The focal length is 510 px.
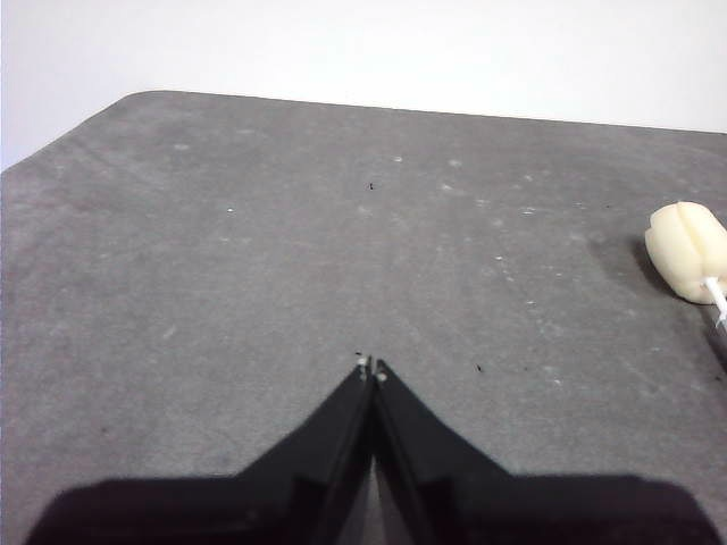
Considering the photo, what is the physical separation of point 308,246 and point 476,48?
0.426 metres

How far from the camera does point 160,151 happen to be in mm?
530

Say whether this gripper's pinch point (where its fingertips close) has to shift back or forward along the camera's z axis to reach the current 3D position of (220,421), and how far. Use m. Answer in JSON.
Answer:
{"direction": "forward", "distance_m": 0.123}

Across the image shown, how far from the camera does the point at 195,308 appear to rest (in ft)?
1.071

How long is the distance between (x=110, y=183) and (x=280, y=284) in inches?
8.57

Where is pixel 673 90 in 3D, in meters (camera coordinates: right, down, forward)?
(0.403, -0.245, 0.694)

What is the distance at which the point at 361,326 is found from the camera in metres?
0.324

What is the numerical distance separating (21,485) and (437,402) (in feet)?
0.640

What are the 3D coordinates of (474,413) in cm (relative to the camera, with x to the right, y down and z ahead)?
(5.4, 7.4, 27.2)

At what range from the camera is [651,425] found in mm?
275

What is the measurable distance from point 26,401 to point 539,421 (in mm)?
260

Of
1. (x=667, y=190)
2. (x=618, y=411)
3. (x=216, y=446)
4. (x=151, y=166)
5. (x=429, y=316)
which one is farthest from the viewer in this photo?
(x=667, y=190)

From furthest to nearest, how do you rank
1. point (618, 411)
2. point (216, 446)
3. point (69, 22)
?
point (69, 22), point (618, 411), point (216, 446)

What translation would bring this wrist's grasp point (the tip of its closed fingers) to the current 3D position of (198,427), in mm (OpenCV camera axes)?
(-85, 48, 119)

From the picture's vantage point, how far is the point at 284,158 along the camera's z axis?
0.541 metres

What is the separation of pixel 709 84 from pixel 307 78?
0.536m

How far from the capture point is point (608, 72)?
0.682 metres

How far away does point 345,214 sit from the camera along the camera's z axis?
44.8 cm

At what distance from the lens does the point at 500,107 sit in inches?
28.00

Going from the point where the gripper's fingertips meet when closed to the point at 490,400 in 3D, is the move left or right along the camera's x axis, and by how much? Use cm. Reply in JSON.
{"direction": "right", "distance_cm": 6.4}

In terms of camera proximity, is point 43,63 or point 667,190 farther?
point 43,63

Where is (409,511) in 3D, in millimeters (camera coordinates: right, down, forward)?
(6, 37, 80)

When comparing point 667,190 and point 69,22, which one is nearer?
point 667,190

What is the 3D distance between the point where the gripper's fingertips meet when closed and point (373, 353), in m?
0.173

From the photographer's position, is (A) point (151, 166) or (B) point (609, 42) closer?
(A) point (151, 166)

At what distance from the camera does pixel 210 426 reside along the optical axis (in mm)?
253

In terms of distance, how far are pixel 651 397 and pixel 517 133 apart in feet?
1.486
